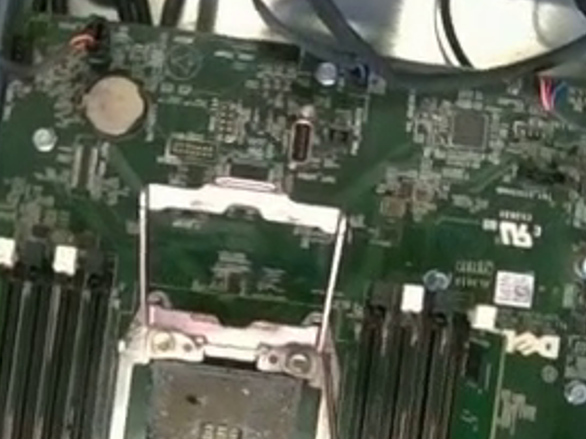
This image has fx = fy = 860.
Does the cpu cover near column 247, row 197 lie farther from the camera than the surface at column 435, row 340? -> nope
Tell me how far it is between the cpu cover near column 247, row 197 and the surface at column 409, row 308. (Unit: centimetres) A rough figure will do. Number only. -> 7
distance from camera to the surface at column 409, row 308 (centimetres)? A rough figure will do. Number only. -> 28
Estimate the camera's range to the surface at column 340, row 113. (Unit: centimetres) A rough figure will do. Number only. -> 30
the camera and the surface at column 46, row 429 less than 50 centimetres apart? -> yep
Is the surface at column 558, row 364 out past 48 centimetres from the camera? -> nope
